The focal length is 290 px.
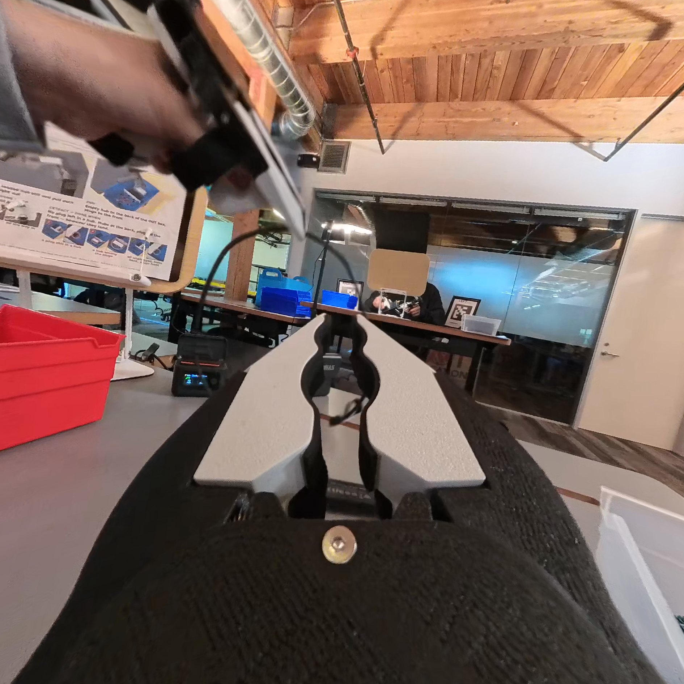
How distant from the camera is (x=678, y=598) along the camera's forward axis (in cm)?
16.0

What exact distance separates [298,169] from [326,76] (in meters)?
1.069

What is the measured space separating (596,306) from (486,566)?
428.6 centimetres

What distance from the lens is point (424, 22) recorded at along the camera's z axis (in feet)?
7.681

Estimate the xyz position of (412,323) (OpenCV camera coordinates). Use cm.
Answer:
(39.2, -10.2, 162.4)

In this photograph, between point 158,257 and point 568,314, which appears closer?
point 158,257

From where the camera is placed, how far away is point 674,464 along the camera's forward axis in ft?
8.970

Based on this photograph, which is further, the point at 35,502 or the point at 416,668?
the point at 35,502

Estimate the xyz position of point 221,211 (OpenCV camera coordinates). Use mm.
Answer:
(-94, -101, 227)

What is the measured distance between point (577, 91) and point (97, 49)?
4459 millimetres

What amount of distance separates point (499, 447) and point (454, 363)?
406.8cm

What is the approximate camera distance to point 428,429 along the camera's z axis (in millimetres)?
76

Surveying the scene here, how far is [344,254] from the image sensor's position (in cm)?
413.5

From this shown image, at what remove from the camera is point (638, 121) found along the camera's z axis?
2914 millimetres

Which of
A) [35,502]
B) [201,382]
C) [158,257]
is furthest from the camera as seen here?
[158,257]

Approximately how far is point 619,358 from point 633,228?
1.375 meters

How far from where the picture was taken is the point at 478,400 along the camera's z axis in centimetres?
368.9

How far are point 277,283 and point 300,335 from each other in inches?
89.10

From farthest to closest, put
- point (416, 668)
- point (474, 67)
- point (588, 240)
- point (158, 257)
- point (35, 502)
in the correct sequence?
point (588, 240), point (474, 67), point (158, 257), point (35, 502), point (416, 668)

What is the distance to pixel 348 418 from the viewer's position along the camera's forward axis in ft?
1.602

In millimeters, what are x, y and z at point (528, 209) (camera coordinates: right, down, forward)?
(2162, -1542, 3392)

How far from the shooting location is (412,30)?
2.371 metres

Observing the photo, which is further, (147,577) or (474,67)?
(474,67)
